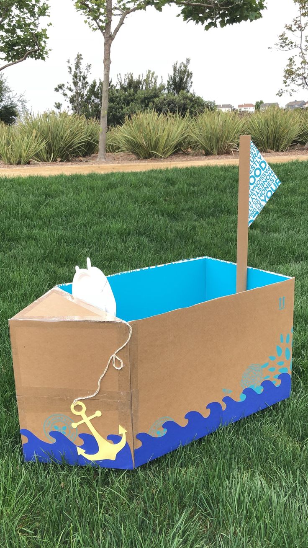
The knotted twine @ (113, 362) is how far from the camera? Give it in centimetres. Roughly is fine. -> Around 202 cm.
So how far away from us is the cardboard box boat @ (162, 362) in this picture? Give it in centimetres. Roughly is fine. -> Around 211 cm.
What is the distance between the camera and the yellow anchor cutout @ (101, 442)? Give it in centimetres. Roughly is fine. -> Around 212 cm.
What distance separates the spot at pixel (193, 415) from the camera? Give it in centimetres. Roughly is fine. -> Around 225 cm.
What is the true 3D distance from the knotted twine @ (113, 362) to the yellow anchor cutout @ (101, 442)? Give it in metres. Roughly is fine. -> Around 0.28 m.
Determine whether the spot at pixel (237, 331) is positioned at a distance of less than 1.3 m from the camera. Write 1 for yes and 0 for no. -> 0
